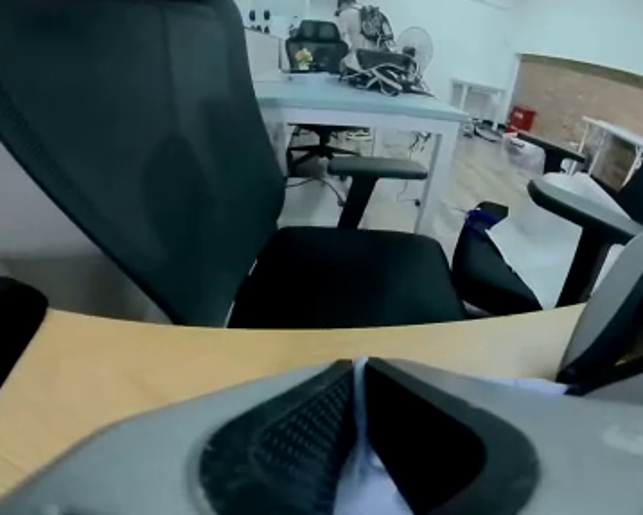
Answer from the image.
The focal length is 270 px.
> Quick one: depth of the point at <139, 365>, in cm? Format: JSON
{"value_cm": 12.4}
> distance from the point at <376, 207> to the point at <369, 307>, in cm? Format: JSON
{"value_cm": 143.7}
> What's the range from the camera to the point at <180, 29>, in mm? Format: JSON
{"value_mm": 292}
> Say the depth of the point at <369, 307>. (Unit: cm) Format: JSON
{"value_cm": 55.0}
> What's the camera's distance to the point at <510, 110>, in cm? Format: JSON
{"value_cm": 378.9}
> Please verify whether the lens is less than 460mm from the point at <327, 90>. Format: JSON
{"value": false}
